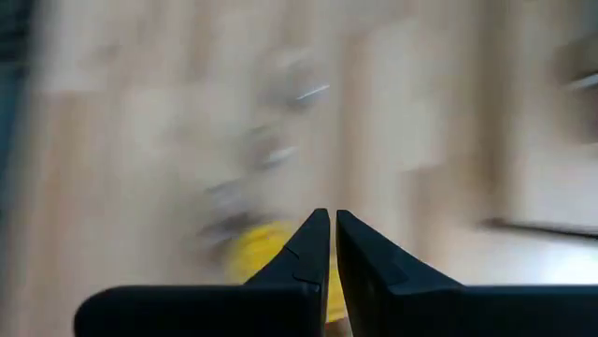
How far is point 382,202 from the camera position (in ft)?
1.162

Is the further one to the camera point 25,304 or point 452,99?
point 452,99

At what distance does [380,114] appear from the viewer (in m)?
0.365

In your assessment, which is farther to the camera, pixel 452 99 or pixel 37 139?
pixel 452 99

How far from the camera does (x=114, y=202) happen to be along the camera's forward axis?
312 mm

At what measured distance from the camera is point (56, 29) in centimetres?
32.1

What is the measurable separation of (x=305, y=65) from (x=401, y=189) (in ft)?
0.608

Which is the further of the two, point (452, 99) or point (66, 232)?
point (452, 99)

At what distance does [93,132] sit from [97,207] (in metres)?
0.079

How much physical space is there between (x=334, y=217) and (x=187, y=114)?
0.644 ft

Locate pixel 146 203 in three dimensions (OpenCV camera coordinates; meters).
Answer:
(-0.166, 0.035, 0.316)

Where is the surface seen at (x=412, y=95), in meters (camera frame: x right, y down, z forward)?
(0.134, -0.093, 0.374)

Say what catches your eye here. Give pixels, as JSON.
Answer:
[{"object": "yellow-lidded jar", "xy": [266, 253]}]

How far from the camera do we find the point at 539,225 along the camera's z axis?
1.099 feet

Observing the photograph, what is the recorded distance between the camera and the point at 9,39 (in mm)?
293

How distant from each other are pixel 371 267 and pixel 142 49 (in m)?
0.364

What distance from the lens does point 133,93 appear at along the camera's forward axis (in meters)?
0.326

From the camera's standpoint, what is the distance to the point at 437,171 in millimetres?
368
